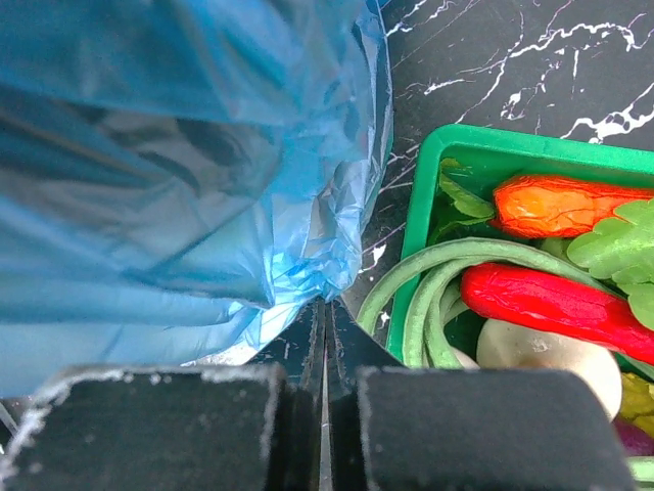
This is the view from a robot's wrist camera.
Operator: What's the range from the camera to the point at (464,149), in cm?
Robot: ~22.0 centimeters.
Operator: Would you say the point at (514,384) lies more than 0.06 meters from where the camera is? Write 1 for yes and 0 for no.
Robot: 0
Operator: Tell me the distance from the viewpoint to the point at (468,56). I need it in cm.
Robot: ~27.1 centimeters.
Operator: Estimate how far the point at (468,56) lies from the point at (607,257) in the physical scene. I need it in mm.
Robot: ~157 millimeters.
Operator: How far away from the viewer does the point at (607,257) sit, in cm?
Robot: ~21.5 centimeters.
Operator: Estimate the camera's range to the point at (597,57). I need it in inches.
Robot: ~10.4 inches.
